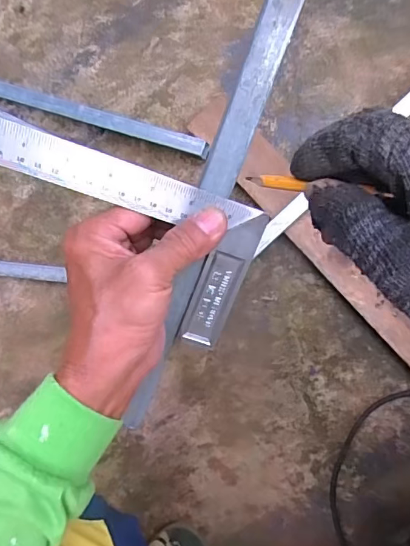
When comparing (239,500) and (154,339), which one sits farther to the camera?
(239,500)

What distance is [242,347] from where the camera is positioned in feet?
1.88

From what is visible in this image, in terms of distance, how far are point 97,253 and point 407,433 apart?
1.488 ft

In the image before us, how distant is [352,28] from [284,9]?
38.4 centimetres

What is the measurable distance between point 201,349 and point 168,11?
0.44m

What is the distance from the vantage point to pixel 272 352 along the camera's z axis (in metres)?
0.56

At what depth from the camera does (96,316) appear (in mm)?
252

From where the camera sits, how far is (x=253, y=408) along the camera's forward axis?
1.864ft

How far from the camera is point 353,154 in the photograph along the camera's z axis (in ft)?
0.68

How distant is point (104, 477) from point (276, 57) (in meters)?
0.54

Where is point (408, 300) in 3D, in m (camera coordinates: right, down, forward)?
(0.087, 0.012, 0.198)

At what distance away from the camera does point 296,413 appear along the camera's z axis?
1.844ft

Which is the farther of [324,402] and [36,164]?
[324,402]

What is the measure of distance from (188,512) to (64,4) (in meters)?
0.69

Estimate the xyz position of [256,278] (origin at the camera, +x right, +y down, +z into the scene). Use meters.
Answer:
(0.064, 0.007, 0.575)

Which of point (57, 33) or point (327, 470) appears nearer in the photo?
point (327, 470)

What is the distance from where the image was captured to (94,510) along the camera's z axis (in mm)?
369

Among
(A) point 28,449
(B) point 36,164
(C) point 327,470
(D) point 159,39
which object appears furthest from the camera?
(D) point 159,39

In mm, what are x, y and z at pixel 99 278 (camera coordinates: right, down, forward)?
(-59, 3, 258)

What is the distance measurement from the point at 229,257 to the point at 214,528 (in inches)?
16.95

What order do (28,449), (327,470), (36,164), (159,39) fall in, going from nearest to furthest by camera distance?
(28,449) → (36,164) → (327,470) → (159,39)

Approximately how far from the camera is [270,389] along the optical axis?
56.5 cm

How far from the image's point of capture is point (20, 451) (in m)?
0.24
